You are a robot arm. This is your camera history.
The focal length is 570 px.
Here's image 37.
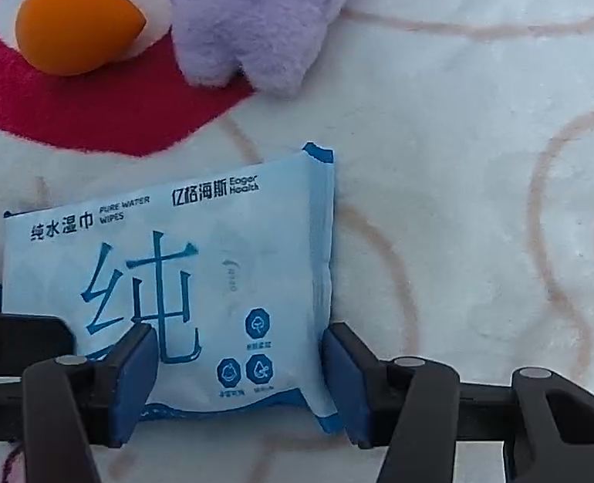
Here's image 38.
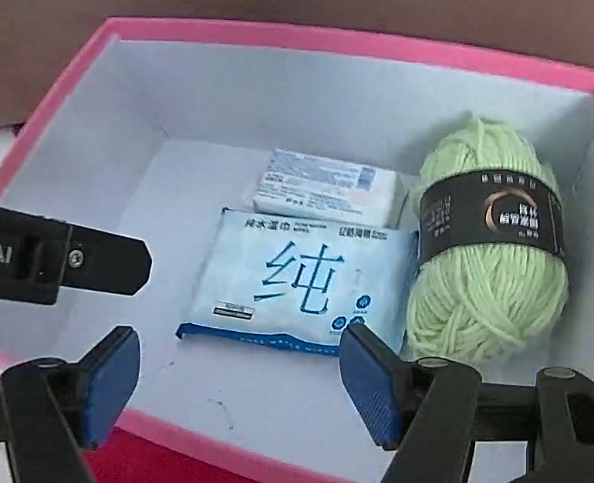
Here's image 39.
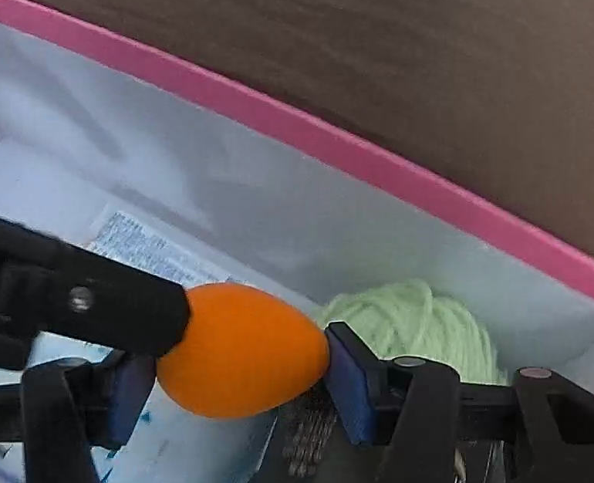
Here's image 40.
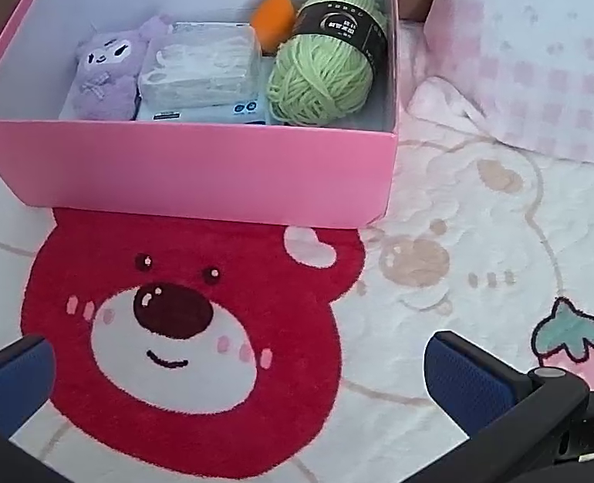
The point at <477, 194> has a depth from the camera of 41.2 cm.
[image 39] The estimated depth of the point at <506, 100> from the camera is 13.6 cm.
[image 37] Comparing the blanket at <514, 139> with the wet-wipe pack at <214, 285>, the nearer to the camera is the wet-wipe pack.
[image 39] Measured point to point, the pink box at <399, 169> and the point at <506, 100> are 3.5 cm apart.
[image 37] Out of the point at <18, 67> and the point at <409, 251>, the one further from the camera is the point at <18, 67>.
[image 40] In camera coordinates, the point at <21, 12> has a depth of 38.5 cm.
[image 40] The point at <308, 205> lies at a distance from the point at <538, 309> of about 17.4 cm.
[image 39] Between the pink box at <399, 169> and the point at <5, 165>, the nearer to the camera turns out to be the pink box at <399, 169>.
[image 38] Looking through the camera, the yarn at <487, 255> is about 24.0 cm away.
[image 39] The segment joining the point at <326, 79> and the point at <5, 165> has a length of 19.1 cm.
